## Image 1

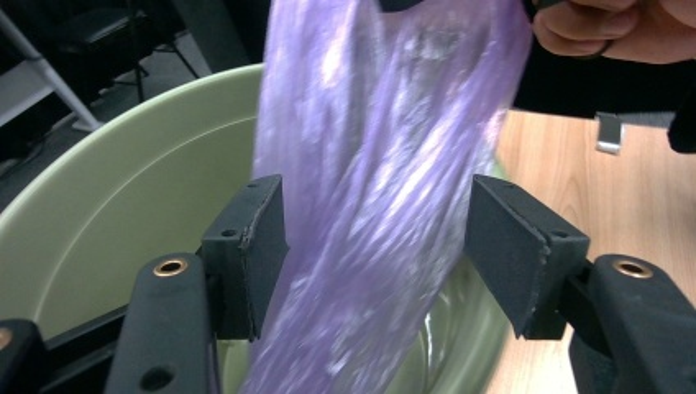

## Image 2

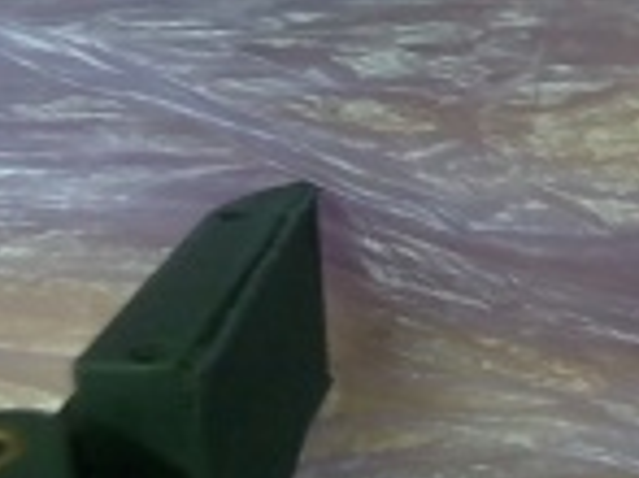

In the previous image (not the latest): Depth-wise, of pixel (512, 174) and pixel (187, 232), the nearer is pixel (187, 232).
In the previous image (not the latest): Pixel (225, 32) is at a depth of 1317 millimetres.
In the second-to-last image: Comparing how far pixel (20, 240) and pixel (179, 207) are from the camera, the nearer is pixel (20, 240).
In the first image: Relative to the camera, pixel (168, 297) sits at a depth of 61 millimetres.
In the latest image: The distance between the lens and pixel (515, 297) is 118 millimetres.
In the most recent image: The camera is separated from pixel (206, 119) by 143 millimetres.
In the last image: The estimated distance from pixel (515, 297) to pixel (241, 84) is 53 millimetres.
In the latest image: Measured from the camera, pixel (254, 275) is 80 millimetres away.
